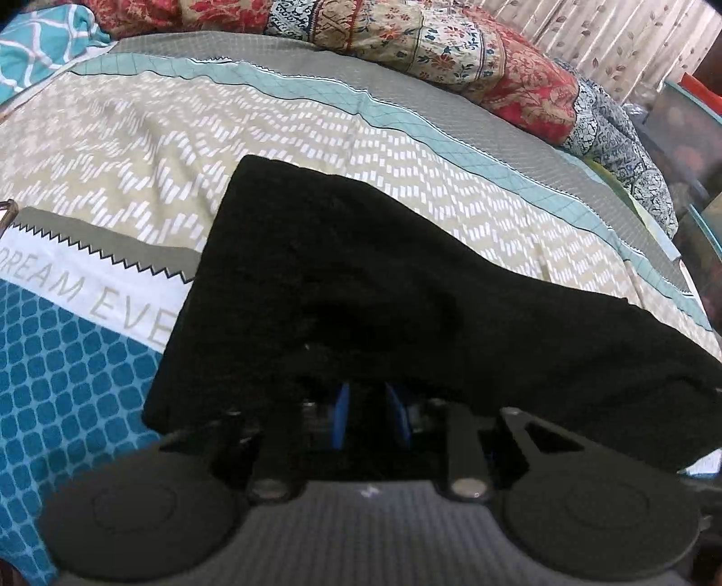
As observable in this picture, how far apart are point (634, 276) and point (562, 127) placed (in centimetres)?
37.3

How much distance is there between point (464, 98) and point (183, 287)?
590 mm

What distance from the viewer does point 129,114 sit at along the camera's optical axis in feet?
0.637

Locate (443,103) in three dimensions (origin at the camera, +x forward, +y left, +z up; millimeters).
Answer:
(450, -116, 327)

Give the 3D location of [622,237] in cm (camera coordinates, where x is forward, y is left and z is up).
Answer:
(44.7, -43.4, 12.5)

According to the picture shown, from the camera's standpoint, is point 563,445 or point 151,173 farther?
point 151,173

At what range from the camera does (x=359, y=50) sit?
0.438 m

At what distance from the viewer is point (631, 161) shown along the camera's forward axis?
1.933ft

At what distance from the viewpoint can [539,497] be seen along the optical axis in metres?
0.053

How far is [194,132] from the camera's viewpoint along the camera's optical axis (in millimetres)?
206

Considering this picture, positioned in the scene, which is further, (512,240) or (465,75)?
(465,75)

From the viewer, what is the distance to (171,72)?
273 millimetres

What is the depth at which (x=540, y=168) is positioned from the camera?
454 mm

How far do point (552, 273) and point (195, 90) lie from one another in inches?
15.91

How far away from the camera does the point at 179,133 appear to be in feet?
0.604

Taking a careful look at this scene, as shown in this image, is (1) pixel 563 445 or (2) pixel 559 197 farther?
(2) pixel 559 197

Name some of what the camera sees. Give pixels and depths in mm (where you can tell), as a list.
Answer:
- black pants (406, 279)
- patterned bedspread (136, 148): 178 mm
- curtain (631, 40)

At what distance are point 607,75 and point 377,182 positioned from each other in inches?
55.74
